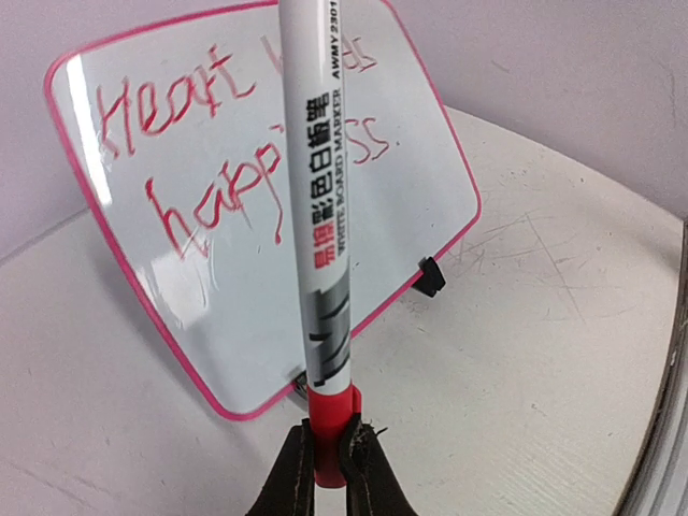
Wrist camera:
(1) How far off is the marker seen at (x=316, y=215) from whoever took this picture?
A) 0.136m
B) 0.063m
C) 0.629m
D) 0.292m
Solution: B)
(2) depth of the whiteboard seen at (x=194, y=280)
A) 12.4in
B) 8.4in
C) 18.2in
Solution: B)
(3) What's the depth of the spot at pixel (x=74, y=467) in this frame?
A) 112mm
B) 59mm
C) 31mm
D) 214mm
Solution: D)
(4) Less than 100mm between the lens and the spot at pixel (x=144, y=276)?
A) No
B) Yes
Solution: A)
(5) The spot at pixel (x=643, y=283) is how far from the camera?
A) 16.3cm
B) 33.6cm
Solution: B)
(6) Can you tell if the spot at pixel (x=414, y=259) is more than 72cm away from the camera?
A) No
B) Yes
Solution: A)
